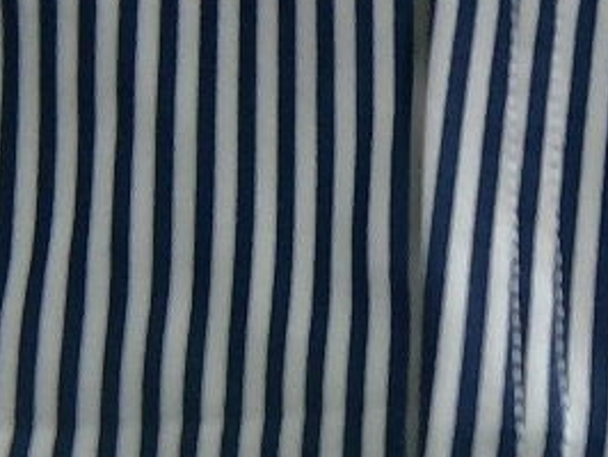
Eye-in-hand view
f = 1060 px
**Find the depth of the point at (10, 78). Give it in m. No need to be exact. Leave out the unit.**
0.17

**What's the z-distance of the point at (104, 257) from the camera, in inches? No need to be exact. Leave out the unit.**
6

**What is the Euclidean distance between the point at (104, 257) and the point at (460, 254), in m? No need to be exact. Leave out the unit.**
0.05

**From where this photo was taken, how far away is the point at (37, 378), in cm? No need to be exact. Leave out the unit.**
16

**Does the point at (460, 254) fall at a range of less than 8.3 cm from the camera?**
no

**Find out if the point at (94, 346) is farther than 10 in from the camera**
no

